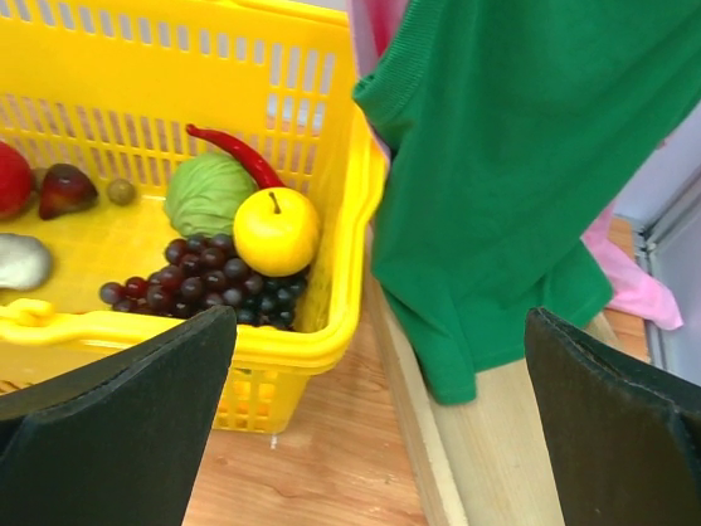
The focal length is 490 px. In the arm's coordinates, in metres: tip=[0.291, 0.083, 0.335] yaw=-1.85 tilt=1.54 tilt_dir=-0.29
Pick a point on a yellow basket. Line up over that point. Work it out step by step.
Yellow basket: at (113, 61)
Going straight down, the gripper lands at: (312, 521)
Offset right in the picture ~ -0.222 m
Offset up in the picture ~ 0.328 m
Picture right, in the arm's axes = (cos(yaw), sin(yaw)) = (cos(-1.85), sin(-1.85)) = (-0.276, -0.961)
Picture up, in the arm's axes = (-sin(yaw), cos(yaw)) = (0.961, -0.276)
Move = offset right * picture right + offset up * picture up = -0.222 * (-0.276, -0.961) + 0.328 * (0.961, -0.276) = (0.376, 0.123) m
Goal = tip + move = (0.291, 0.083) + (0.376, 0.123) = (0.667, 0.206) m
Distance to move = sqrt(0.376**2 + 0.123**2) = 0.396 m
Lined up before moving (within 0.02 m)? 0.396 >= 0.02, so no
